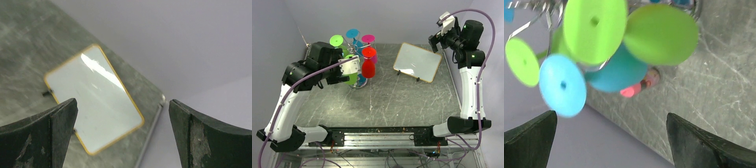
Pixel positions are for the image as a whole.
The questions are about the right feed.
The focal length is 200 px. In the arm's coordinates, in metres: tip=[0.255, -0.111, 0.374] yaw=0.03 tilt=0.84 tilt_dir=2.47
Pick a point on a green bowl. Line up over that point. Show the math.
Green bowl: at (661, 35)
Where the gripper would land: (731, 49)
Gap right in the image: about -0.022 m
Gap up in the image: about 0.049 m
Image right, in the arm's axes = (cos(yaw), sin(yaw)) = (cos(0.03), sin(0.03)) = (1.000, 0.030)
Image up, in the arm's axes = (-sin(yaw), cos(yaw)) = (-0.030, 1.000)
Move = gap right * image right + gap up * image up = -0.022 * (1.000, 0.030) + 0.049 * (-0.030, 1.000) = (-0.023, 0.048) m
New position = tip + move = (0.255, -0.111) + (-0.023, 0.048) = (0.232, -0.063) m
Length of the move = sqrt((-0.023)^2 + 0.048^2) = 0.053 m
Already lined up (within 0.02 m)? 0.053 >= 0.02, so no
